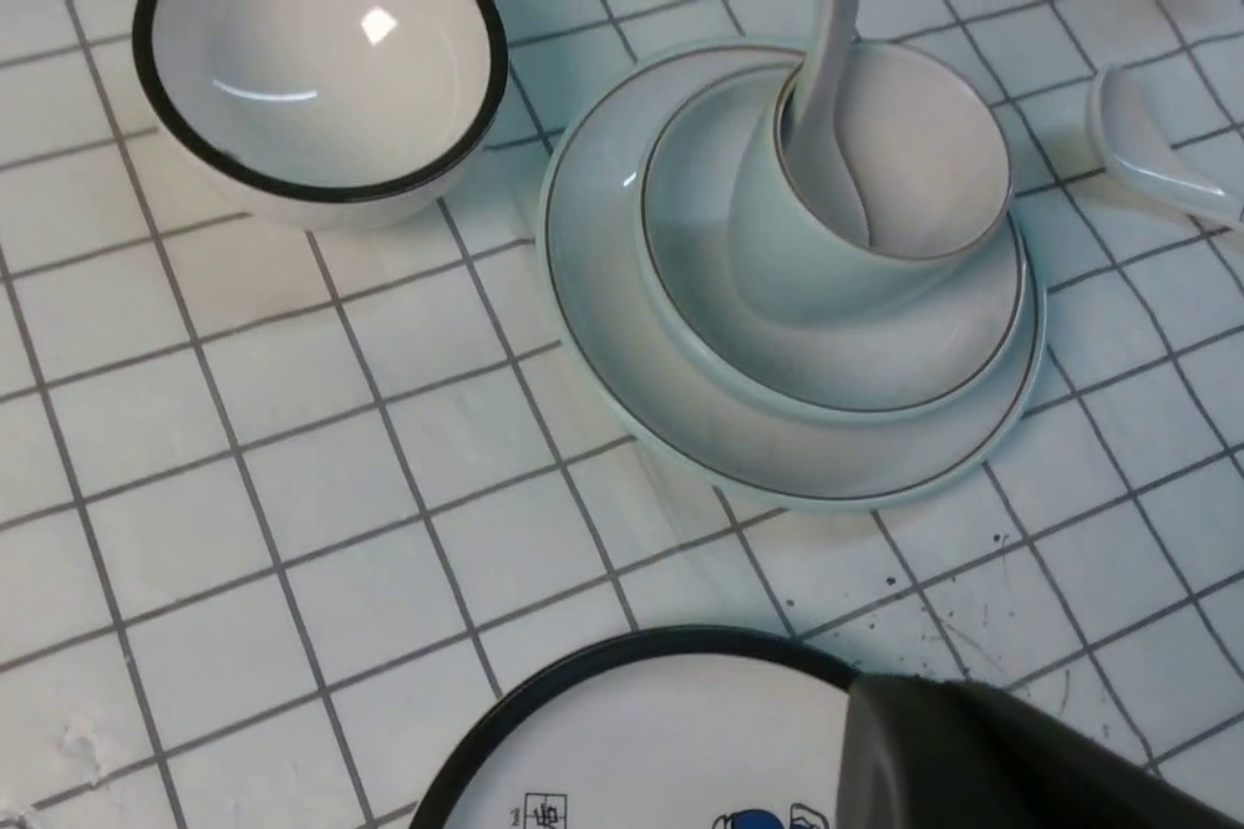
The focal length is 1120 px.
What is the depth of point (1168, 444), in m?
0.407
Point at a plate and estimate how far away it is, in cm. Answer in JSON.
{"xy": [791, 462], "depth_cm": 36.7}
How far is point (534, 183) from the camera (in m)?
0.402
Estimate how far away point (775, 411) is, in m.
0.348
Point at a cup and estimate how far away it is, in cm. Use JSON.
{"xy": [924, 147], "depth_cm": 34.2}
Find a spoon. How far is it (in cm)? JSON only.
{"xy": [1130, 141], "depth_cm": 43.8}
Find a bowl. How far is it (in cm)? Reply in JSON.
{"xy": [326, 97], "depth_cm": 38.0}
